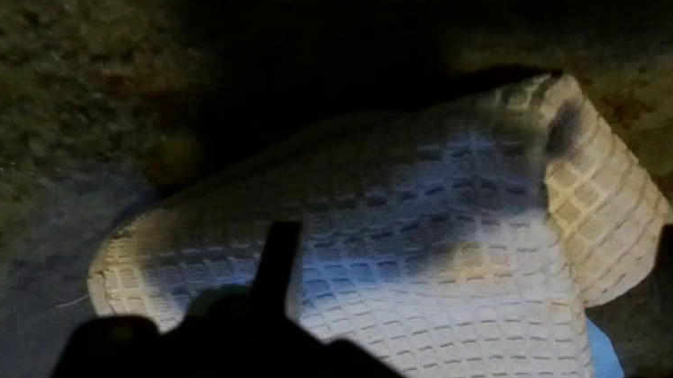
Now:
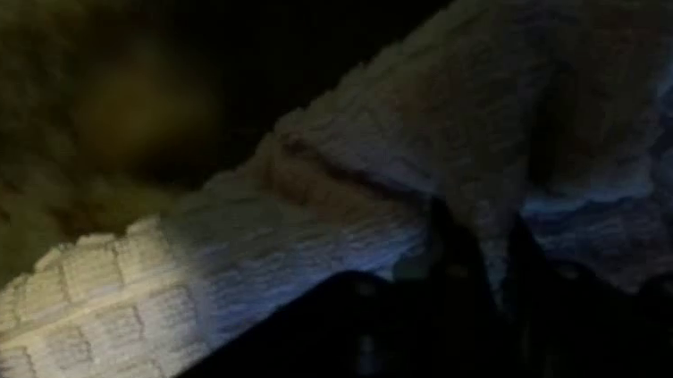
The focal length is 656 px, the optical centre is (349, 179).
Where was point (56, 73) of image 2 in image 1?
out of view
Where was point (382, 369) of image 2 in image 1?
on the gripper
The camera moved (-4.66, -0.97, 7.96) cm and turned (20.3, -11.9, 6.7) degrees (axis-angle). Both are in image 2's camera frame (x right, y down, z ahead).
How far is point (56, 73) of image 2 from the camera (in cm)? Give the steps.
Same point in image 1: out of view, so can't triangulate
Depth ≈ 20.3 cm
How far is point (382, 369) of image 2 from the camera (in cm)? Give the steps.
Same point in image 1: it moves with the camera, so can't triangulate
Depth ≈ 12.2 cm
